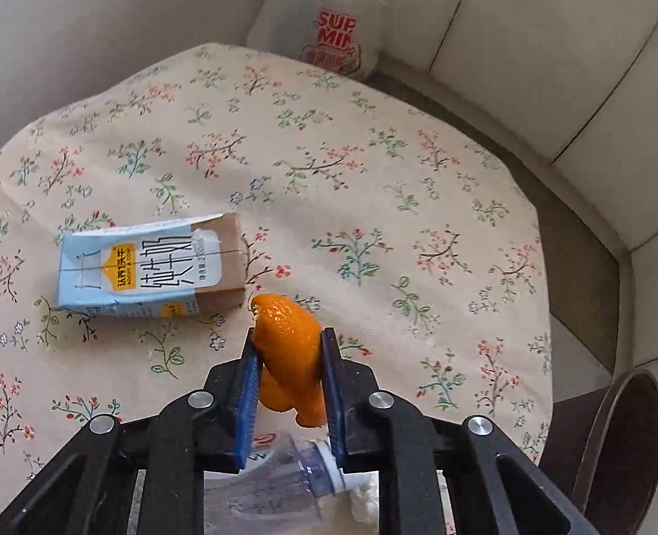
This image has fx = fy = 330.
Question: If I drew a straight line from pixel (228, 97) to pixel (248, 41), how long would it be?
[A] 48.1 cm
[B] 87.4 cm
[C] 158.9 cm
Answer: A

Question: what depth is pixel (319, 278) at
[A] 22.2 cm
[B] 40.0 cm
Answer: A

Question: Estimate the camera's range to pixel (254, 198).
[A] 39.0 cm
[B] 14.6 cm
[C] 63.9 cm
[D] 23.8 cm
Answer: D

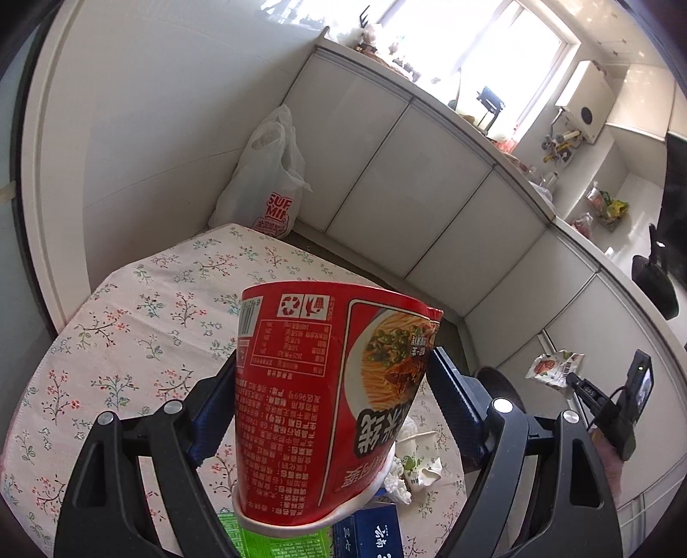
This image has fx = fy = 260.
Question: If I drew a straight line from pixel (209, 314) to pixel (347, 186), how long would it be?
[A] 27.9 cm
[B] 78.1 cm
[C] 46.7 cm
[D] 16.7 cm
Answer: B

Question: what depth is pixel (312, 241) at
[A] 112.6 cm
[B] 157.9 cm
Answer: A

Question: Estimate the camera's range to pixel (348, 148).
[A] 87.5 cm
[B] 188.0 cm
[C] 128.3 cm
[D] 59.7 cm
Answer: A

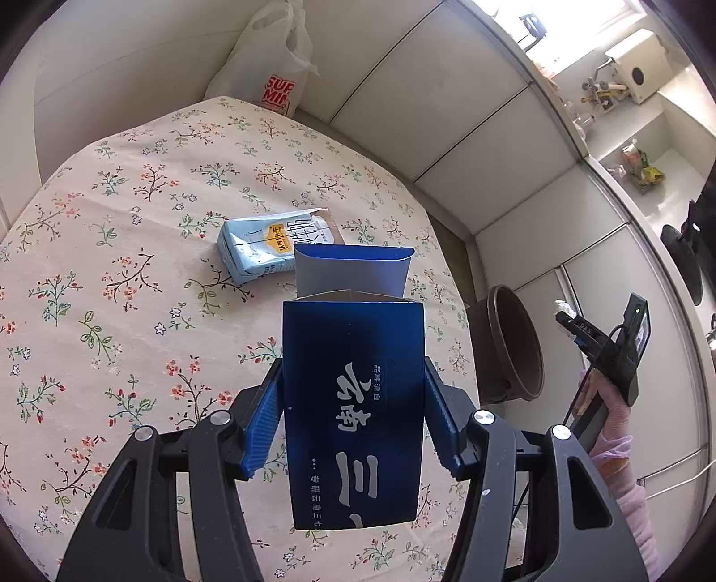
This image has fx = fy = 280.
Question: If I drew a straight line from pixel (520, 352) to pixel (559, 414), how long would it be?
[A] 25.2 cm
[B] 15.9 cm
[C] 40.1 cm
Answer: A

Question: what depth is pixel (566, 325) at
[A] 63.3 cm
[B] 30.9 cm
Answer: B

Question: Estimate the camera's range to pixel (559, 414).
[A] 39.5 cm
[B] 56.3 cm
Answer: B

